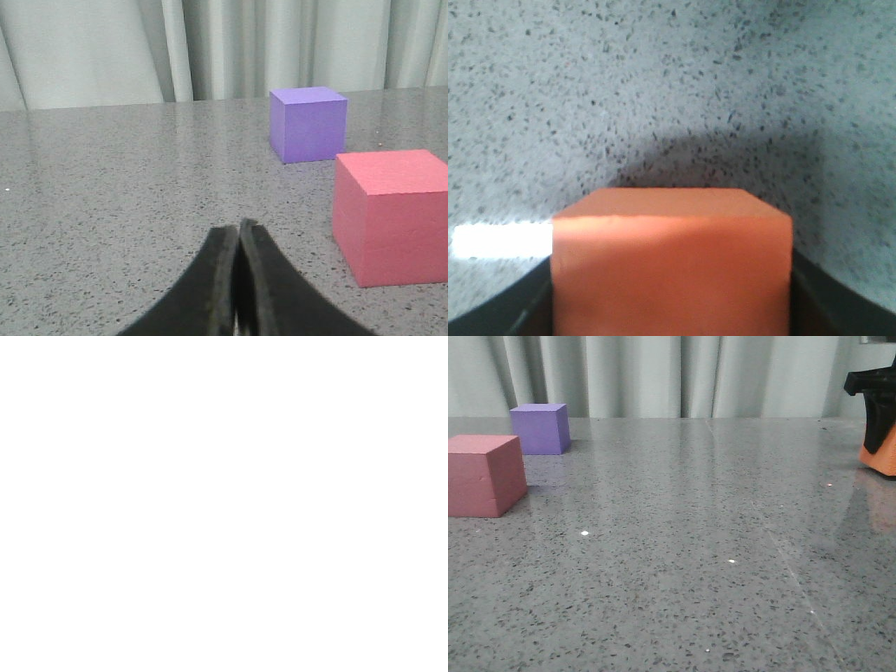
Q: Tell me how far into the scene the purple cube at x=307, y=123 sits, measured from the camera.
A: I'd say 0.395 metres.
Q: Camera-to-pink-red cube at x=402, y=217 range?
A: 0.224 metres.
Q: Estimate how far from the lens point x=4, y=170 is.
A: Maybe 0.425 metres.
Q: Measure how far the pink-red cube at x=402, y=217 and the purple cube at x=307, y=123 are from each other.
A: Looks like 0.185 metres.
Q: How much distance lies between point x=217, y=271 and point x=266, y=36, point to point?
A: Around 0.600 metres.
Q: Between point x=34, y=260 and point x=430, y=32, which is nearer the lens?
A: The closer one is point x=34, y=260.
